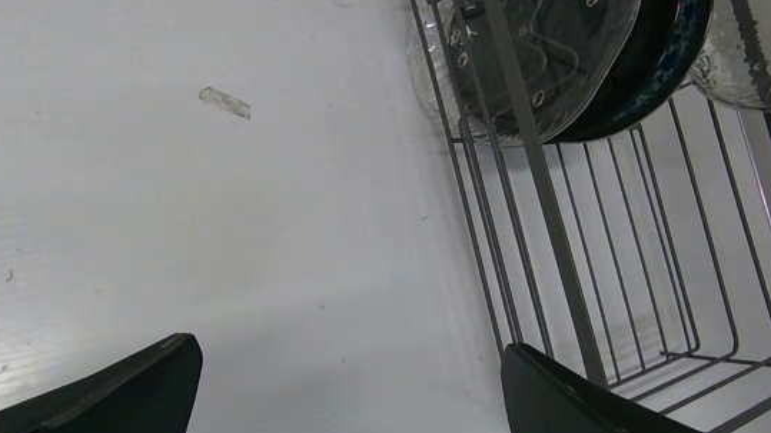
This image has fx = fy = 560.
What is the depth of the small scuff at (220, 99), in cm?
31.6
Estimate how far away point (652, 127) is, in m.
0.511
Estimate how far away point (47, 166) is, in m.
0.274
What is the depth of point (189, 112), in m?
0.312
